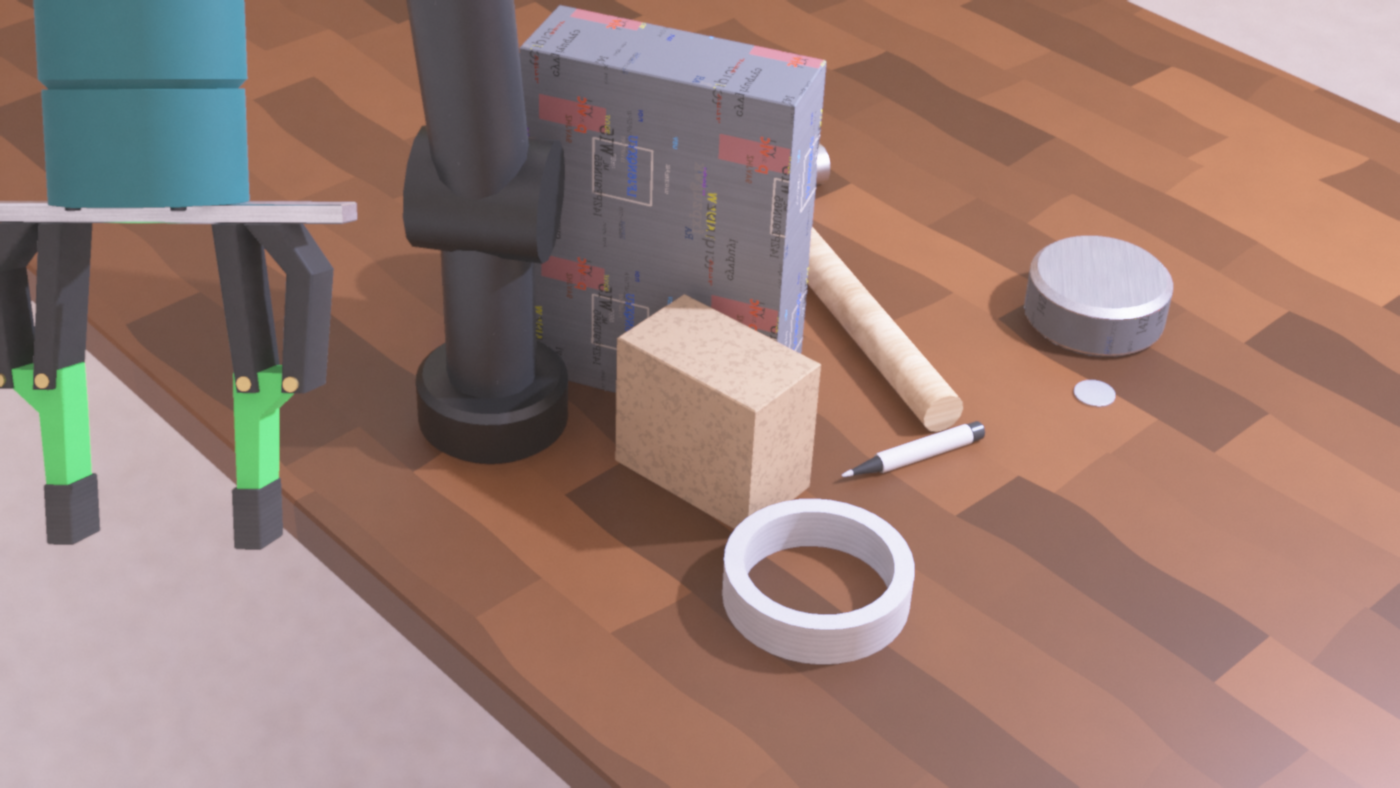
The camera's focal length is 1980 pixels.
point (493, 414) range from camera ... 41.5 inches
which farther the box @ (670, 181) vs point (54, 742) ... point (54, 742)
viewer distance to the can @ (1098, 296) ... 45.7 inches
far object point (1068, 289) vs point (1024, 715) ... point (1068, 289)
